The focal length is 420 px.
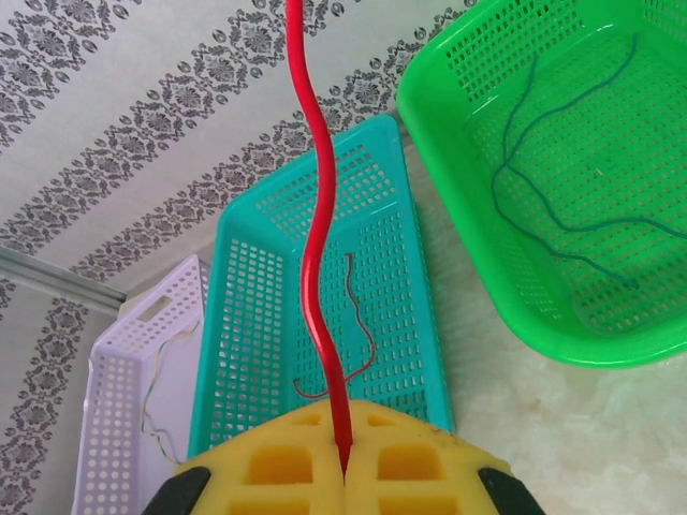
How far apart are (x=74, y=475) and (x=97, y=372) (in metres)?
0.246

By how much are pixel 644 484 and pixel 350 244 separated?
0.360 meters

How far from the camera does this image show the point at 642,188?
353 mm

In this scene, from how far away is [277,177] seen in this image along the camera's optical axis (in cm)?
50.2

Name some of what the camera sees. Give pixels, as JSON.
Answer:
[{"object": "thin red strand", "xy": [360, 322]}, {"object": "dark green cable", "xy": [564, 226]}]

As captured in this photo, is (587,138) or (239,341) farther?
(239,341)

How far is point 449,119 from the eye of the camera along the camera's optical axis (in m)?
0.479

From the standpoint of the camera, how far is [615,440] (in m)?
0.298

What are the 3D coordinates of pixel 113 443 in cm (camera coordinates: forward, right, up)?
(58.9, -32.5, -25.6)

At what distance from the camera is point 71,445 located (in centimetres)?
74.3

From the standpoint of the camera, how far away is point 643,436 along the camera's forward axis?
29.0cm

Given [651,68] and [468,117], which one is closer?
[651,68]

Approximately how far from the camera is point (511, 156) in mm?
436

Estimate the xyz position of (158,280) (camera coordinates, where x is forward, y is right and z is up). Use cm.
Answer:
(82.9, -36.5, -3.6)

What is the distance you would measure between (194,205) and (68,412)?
1.492 ft

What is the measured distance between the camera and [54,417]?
0.738 meters

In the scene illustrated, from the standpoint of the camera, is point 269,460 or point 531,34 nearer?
point 269,460

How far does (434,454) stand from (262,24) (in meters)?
0.490
